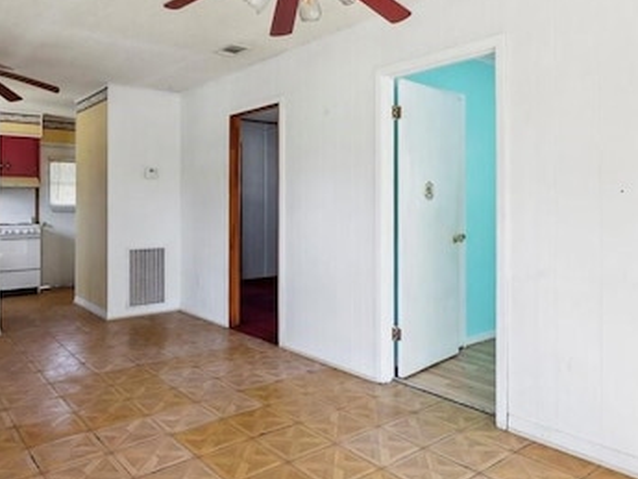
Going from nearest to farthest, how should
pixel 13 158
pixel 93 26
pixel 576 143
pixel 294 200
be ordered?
pixel 576 143 → pixel 93 26 → pixel 294 200 → pixel 13 158

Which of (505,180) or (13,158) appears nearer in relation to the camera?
(505,180)

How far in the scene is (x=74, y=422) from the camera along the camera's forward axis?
9.98 ft

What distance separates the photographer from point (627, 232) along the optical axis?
256cm

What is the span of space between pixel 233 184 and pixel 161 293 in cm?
164

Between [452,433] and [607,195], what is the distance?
1489 mm

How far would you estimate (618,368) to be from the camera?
8.62 feet

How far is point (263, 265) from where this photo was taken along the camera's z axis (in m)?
8.48

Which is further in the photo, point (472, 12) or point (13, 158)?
point (13, 158)

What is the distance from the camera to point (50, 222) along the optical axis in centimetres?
781

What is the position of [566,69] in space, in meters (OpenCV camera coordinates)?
(1.24, -0.87, 2.70)

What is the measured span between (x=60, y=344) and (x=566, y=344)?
13.2ft

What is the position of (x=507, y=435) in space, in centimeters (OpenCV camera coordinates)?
(101, 105, 302)

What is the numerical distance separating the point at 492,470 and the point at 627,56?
2.03 m

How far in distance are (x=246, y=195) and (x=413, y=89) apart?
4.85 m

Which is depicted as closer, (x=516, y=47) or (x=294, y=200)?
(x=516, y=47)

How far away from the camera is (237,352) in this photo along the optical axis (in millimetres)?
4517

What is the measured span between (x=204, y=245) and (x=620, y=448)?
412 centimetres

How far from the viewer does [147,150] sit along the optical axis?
18.9 feet

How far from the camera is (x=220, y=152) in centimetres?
534

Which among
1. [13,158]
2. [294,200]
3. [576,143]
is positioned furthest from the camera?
[13,158]

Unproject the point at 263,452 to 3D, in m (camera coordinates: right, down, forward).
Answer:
(-0.29, 1.06, 2.75)

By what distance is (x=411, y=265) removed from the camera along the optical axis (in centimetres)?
387
